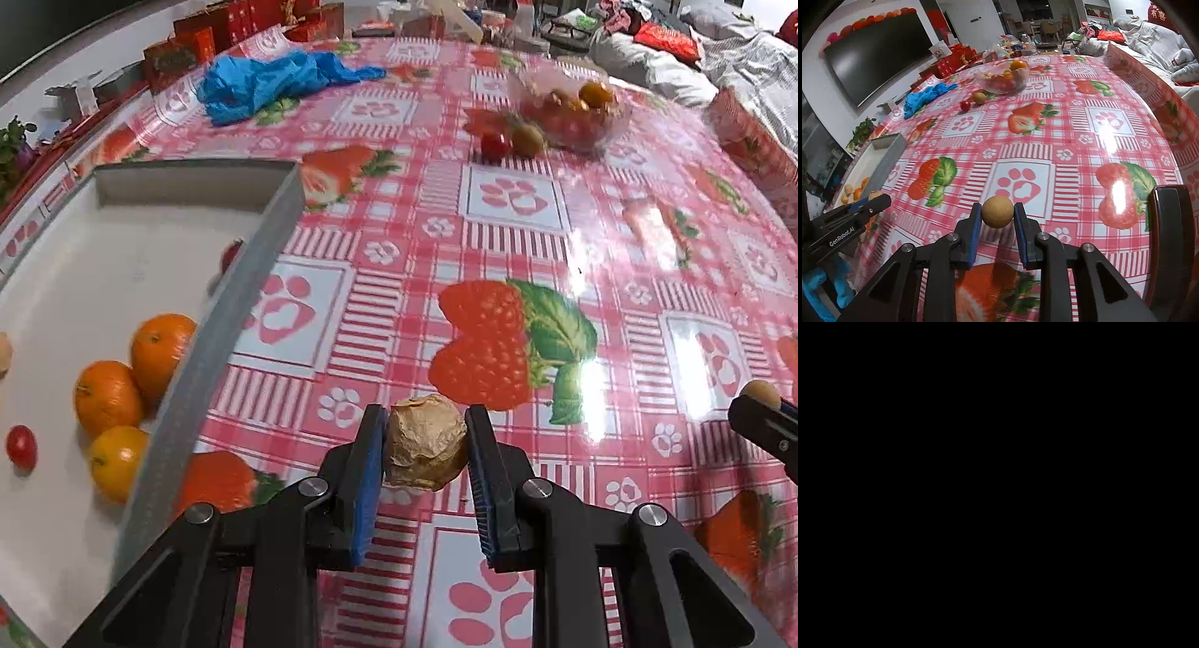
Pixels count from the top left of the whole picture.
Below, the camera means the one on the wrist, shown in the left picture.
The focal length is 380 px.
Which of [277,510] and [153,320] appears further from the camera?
[153,320]

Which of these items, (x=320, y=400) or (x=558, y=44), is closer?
(x=320, y=400)

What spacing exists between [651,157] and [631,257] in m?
0.197

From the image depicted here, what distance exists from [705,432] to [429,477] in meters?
0.158

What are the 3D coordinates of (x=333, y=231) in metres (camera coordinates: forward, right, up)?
(0.225, -0.040, 0.056)

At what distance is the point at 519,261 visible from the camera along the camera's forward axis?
8.33 inches

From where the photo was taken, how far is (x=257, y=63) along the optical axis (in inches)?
15.12

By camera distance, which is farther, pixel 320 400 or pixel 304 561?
pixel 320 400

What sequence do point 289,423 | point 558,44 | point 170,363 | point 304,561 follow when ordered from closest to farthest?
point 304,561 < point 170,363 < point 289,423 < point 558,44

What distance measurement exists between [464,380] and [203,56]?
186.3 cm

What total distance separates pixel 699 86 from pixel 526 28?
1089 mm

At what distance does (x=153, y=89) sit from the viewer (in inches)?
52.21

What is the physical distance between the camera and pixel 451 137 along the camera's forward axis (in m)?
0.296

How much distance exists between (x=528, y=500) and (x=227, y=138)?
36.7 centimetres

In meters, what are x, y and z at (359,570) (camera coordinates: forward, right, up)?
(0.121, -0.016, -0.093)

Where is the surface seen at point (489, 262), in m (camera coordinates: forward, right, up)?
(0.210, 0.051, 0.035)

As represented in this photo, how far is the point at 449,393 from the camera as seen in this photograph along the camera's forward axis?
0.165 metres

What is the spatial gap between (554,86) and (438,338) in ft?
1.083

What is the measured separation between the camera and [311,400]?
16.2 centimetres

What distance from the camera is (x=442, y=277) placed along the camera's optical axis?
203mm

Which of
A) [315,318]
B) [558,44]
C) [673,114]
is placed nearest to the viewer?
[315,318]

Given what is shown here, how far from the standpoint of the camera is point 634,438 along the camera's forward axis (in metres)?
0.148

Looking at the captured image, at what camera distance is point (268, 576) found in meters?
0.054
